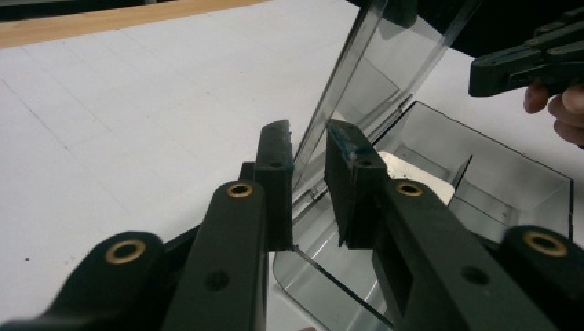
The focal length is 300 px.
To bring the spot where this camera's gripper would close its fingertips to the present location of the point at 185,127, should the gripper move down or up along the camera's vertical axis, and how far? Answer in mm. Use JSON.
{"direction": "up", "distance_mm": 26}

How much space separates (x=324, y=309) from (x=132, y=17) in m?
0.39

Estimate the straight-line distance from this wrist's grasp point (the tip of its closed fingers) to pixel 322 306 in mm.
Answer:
82

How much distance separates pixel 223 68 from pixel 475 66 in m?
0.23

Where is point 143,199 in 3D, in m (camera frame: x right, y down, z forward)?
(-0.093, 0.021, 0.188)

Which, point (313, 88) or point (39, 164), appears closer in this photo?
point (39, 164)

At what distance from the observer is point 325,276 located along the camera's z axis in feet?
0.42

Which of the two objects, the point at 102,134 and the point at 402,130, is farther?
the point at 402,130

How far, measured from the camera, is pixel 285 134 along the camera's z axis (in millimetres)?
100

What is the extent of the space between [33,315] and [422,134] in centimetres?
27.9

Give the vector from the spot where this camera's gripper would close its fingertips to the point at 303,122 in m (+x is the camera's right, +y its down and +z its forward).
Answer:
(0.006, -0.035, 0.166)

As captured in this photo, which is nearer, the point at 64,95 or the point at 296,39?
the point at 64,95

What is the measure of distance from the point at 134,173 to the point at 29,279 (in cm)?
7.8

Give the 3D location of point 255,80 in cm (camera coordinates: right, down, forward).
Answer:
(-3.8, -8.8, 30.9)

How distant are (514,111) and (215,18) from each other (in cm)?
40.5

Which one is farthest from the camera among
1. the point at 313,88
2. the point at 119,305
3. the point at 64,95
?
the point at 313,88

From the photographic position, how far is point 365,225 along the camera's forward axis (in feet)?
0.27

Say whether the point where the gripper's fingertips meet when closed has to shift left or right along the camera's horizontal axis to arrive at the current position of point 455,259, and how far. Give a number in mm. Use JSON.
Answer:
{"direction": "right", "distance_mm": 24}

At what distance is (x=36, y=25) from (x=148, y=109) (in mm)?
189

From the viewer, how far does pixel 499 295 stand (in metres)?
0.05

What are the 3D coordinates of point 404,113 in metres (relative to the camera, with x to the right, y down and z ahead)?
(0.090, -0.042, 0.240)

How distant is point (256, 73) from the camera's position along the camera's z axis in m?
0.32

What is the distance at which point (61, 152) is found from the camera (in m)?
0.20

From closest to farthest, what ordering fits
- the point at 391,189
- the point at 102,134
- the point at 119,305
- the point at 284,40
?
the point at 119,305 → the point at 391,189 → the point at 102,134 → the point at 284,40

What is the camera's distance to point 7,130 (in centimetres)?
20.6

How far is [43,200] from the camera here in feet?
0.57

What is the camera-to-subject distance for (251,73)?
0.32m
